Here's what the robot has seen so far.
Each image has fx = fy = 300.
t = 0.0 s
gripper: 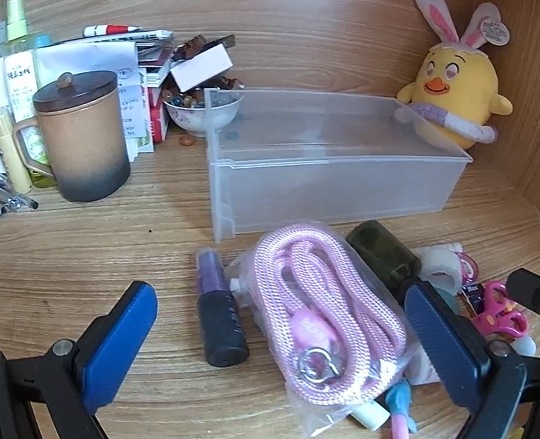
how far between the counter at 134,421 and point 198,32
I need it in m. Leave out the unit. 0.436
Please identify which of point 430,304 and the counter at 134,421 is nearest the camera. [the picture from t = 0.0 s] point 430,304
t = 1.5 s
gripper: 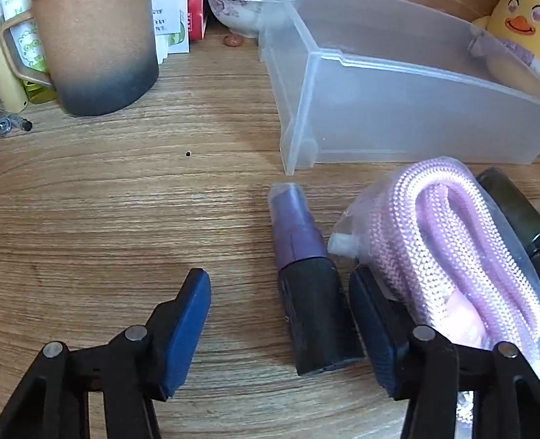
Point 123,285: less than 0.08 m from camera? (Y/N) N
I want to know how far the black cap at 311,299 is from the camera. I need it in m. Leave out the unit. 0.105
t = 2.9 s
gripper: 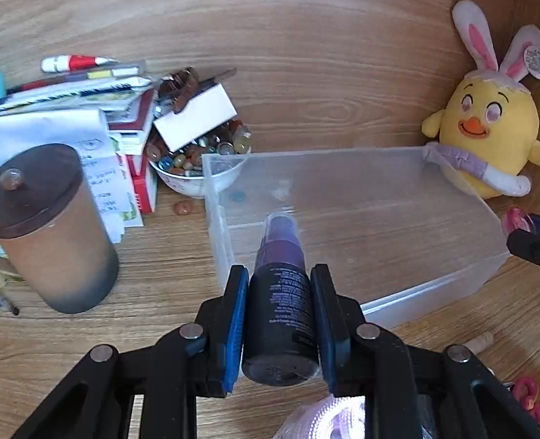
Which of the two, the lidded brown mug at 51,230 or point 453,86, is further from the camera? point 453,86
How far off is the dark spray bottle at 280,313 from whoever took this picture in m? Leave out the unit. 0.090
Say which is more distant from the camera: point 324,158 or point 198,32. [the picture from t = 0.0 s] point 198,32
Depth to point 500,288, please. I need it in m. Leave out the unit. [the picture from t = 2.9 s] 0.258
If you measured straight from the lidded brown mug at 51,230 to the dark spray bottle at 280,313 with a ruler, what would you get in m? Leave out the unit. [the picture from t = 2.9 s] 0.150
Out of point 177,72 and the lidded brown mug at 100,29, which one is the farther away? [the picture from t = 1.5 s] point 177,72
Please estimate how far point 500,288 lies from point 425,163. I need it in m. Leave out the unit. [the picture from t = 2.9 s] 0.174
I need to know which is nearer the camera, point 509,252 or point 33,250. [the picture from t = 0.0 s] point 33,250
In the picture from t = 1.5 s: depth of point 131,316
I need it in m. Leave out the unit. 0.119
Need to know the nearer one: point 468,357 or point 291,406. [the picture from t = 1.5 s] point 468,357
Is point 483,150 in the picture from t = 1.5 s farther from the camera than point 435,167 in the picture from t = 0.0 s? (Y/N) N
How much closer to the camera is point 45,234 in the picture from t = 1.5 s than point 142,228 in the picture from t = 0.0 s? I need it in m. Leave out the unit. 0.117
